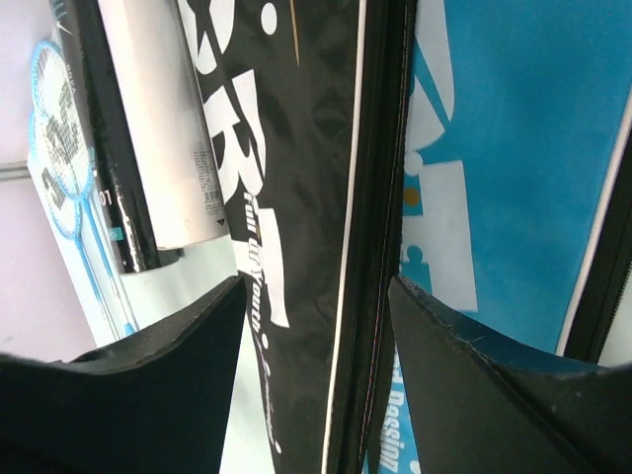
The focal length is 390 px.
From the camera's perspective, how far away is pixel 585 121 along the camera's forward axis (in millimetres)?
154

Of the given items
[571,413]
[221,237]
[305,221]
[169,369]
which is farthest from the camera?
[221,237]

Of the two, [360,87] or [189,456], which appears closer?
[189,456]

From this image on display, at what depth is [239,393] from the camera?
0.433m

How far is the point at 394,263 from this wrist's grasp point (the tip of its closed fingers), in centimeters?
9.4

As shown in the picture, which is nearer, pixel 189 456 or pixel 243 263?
pixel 189 456

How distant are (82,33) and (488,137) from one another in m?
0.388

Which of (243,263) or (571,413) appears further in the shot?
(243,263)

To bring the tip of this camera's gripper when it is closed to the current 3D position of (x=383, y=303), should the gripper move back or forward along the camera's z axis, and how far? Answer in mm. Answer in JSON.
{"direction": "forward", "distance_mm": 84}

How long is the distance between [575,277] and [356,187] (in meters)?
0.109

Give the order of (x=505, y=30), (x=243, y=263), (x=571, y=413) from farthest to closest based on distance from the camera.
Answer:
(x=243, y=263) > (x=505, y=30) > (x=571, y=413)

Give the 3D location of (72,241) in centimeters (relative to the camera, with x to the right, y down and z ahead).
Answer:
(-47.1, 0.4, 72.6)

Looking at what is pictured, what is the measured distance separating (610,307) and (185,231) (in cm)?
29.0

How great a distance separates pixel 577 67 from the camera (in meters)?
0.152

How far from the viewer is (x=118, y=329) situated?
2.189 ft

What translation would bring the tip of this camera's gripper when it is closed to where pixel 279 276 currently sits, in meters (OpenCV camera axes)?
(-0.027, 0.009, 0.120)

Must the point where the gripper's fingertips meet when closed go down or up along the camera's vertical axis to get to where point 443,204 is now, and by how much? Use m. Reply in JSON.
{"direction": "up", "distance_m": 0.035}

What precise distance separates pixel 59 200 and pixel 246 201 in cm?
60.4

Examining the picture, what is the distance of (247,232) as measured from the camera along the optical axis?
12.14 inches

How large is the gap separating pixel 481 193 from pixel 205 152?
0.233 m

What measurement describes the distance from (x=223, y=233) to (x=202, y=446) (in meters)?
0.265

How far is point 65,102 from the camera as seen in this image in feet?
1.872

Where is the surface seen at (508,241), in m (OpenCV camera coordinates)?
(0.091, 0.001, 0.186)

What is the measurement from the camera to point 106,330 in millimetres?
722

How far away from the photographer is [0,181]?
84.0 centimetres

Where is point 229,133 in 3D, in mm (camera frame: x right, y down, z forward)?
(-68, -79, 289)

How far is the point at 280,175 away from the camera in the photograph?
24.4 centimetres
